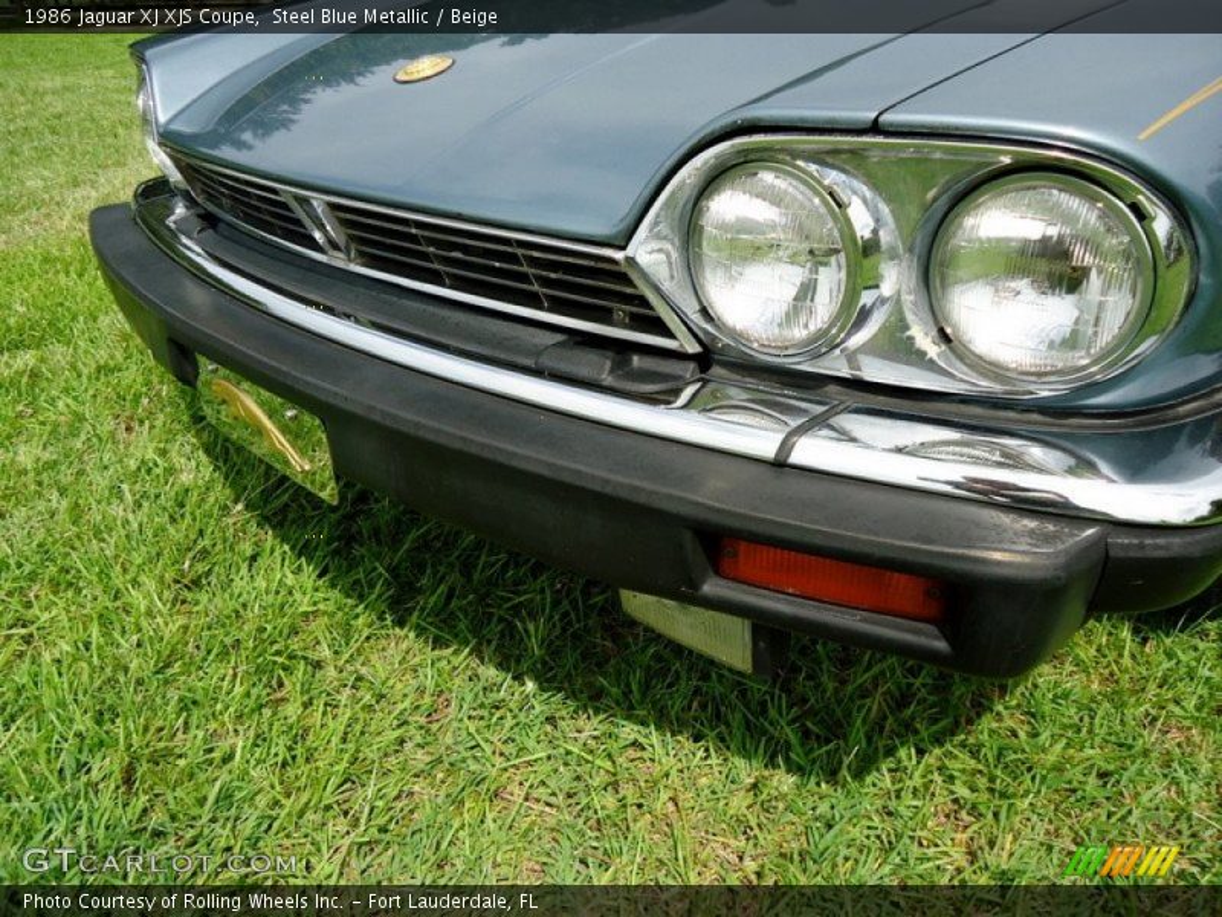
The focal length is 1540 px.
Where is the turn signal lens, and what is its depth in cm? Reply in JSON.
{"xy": [830, 581], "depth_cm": 111.5}
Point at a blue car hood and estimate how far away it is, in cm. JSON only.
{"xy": [523, 107], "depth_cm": 131.2}
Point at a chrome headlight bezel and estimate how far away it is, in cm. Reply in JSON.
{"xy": [900, 254], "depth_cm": 111.1}
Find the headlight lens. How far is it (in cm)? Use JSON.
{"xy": [1040, 277], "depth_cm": 107.3}
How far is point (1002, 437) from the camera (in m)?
1.096
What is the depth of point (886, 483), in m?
1.085
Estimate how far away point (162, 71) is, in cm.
170.6
